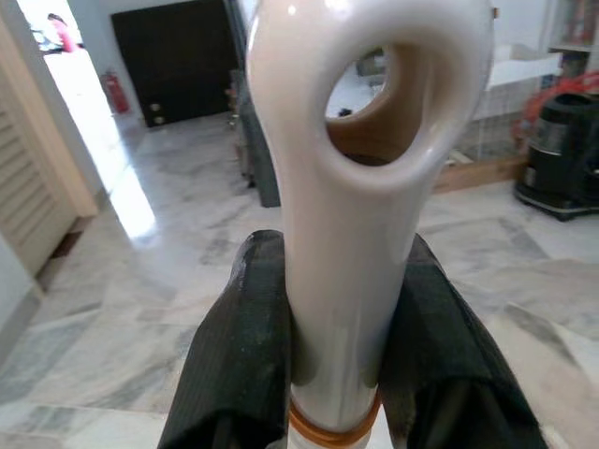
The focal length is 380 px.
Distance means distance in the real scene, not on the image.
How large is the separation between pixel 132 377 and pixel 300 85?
3.917ft

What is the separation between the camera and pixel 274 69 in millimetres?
68

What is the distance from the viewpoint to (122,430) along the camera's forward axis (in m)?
0.930

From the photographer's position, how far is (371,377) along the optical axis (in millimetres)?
79

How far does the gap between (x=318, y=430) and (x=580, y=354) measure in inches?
44.22

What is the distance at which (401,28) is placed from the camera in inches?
2.41

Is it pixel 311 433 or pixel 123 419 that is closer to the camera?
pixel 311 433

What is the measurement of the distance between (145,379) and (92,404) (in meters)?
0.140

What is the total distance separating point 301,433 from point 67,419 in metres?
1.169

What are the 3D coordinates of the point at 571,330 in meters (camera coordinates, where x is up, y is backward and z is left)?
(-0.276, -0.993, -0.702)

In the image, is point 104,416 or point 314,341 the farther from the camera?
point 104,416

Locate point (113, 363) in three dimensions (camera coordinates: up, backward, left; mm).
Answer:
(-406, -1116, 554)

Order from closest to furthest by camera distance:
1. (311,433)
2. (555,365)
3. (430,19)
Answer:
(430,19), (311,433), (555,365)

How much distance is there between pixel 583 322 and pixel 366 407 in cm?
119.7

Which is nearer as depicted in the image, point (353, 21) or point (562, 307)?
point (353, 21)

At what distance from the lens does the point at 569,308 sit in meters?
1.053

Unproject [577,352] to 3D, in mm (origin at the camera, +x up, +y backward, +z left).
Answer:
(-315, -942, -679)

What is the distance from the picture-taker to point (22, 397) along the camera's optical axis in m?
1.063

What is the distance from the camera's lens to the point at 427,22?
2.36 inches

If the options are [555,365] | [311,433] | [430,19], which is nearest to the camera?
[430,19]

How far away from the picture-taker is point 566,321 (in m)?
1.016

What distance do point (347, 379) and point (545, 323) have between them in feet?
3.836

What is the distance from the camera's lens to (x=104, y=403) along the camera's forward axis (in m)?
1.003
